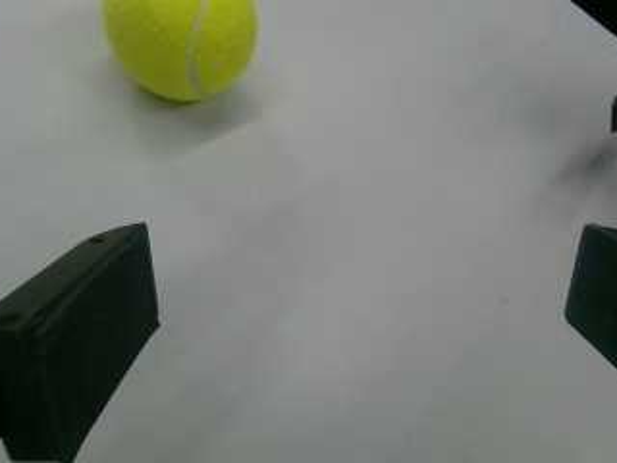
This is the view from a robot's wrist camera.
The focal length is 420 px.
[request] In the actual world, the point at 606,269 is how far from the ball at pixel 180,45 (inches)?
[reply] 6 inches
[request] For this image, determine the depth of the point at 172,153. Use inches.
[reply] 8 inches
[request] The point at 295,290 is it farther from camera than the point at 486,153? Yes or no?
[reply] No
